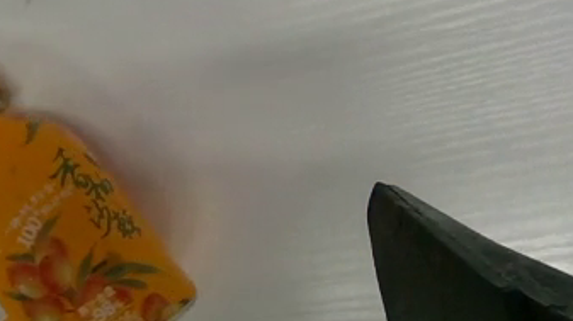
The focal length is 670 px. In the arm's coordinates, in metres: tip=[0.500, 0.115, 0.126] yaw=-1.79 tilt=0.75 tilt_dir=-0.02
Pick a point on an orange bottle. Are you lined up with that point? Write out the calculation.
Orange bottle: at (80, 281)
Spot straight below the gripper: (233, 130)
Offset right in the image ~ -0.037 m
Offset up in the image ~ -0.035 m
Image right, in the arm's axes = (cos(yaw), sin(yaw)) = (cos(-1.79), sin(-1.79)) = (-0.217, -0.976)
Image up, in the arm's axes = (-sin(yaw), cos(yaw)) = (0.976, -0.217)
Move = offset right * image right + offset up * image up = -0.037 * (-0.217, -0.976) + (-0.035) * (0.976, -0.217) = (-0.026, 0.044) m
Target = tip + move = (0.500, 0.115) + (-0.026, 0.044) = (0.474, 0.159) m
Length of the move = sqrt((-0.026)**2 + 0.044**2) = 0.051 m
Lined up (within 0.02 m)? 0.051 >= 0.02, so no
